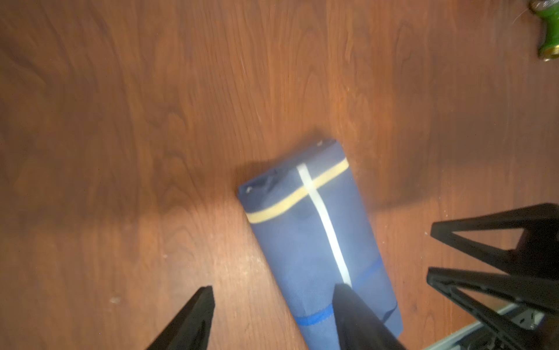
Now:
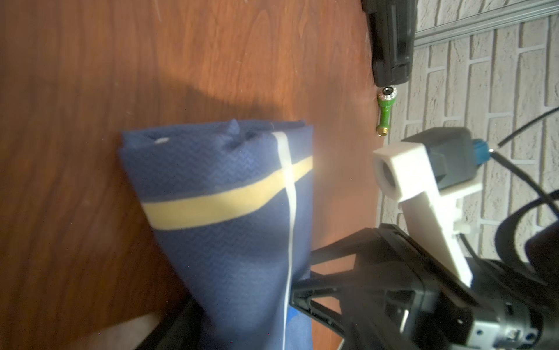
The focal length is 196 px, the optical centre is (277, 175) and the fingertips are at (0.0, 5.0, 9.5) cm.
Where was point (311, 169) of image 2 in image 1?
[345, 170]
